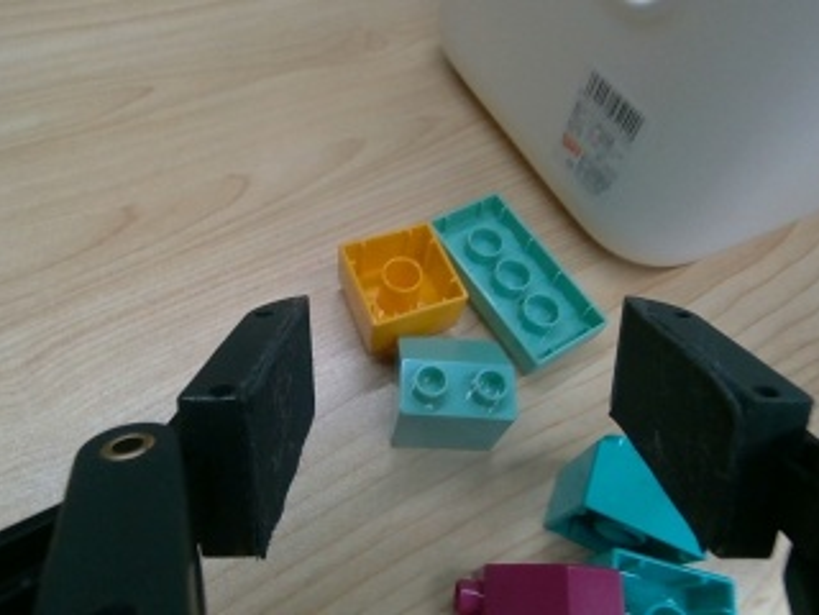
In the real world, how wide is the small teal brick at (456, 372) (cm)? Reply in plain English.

Approximately 3.1 centimeters.

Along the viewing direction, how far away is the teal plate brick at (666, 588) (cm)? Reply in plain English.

The depth is 14.1 centimeters.

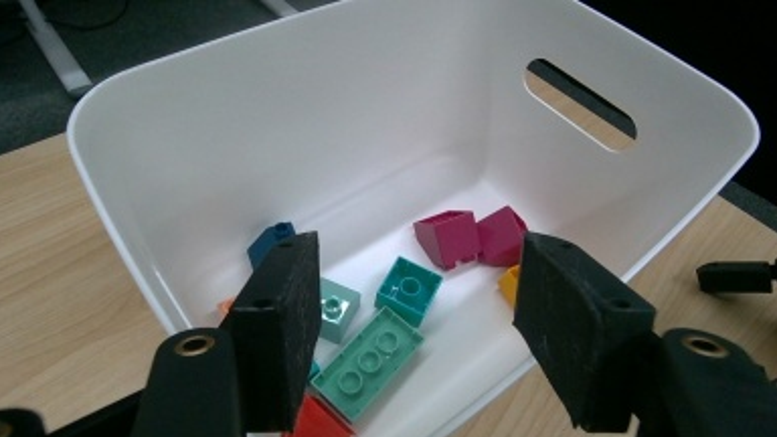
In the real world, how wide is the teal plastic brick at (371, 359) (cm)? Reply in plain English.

Approximately 3.1 centimeters.

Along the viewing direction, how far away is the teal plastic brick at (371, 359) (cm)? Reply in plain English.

The depth is 25.4 centimeters.

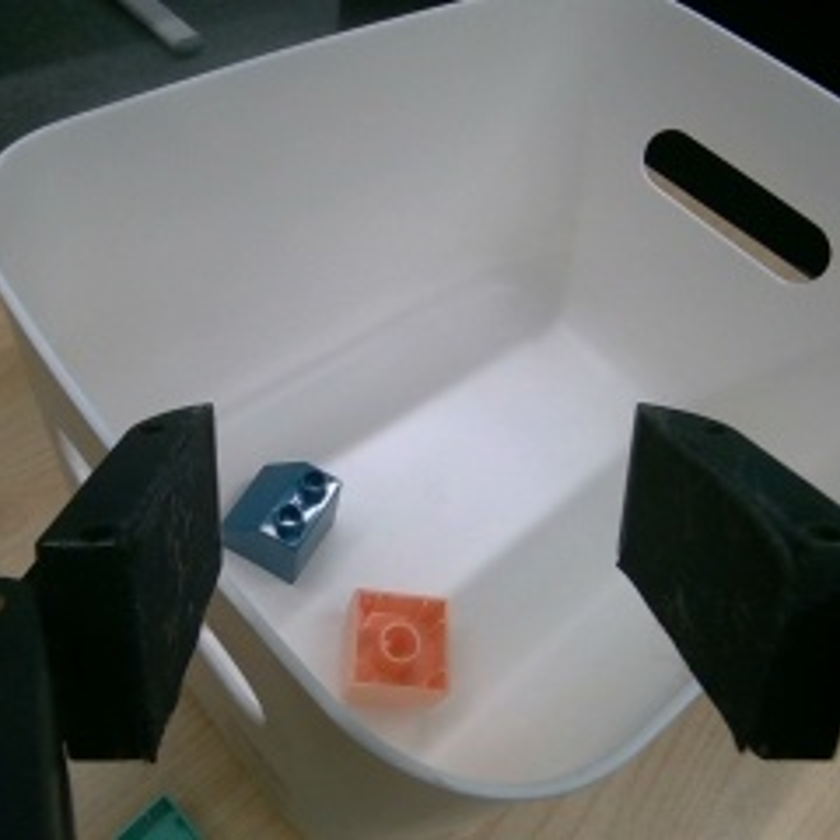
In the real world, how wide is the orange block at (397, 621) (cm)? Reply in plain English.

Approximately 3.3 centimeters.

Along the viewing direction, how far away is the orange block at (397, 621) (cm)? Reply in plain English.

The depth is 25.8 centimeters.

